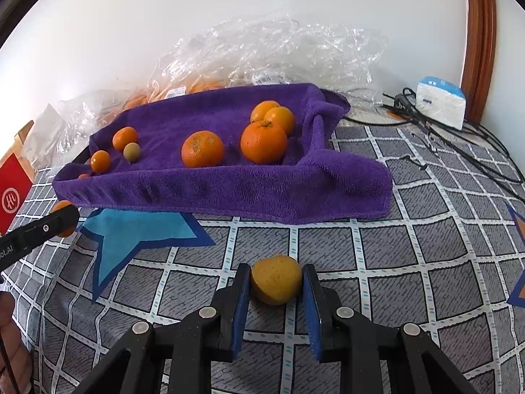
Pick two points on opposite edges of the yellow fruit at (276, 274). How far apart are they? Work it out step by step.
Physical size ≈ 2.5 cm
Edges: (276, 255), (276, 305)
Apparent size = 305 - 255 = 50 px
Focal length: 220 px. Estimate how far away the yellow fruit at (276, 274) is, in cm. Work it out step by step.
Depth = focal length × physical size / apparent size = 220 × 2.5 / 50 = 11.0 cm
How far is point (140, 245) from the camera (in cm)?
15.2
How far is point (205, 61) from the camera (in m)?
0.341
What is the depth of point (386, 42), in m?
0.269
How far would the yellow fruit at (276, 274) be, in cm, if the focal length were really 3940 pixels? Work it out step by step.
Depth = focal length × physical size / apparent size = 3940 × 2.5 / 50 = 197.0 cm
